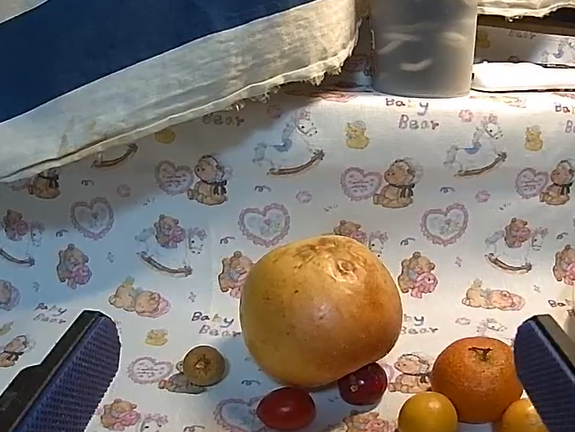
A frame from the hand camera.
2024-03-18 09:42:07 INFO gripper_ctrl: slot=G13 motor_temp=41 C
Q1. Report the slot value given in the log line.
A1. G13

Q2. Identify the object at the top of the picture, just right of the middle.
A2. It is a grey cylinder-shaped object, only partly in view.

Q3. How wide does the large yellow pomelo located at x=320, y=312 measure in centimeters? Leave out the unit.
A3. 8.1

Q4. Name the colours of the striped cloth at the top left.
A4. Blue and white

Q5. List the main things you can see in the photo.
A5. A large yellow round fruit, several smaller orange, red and brown fruits, a grey cylinder, a blue and white cloth, and a bear-patterned cloth.

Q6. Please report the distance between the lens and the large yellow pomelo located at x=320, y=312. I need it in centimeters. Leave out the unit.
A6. 20.8

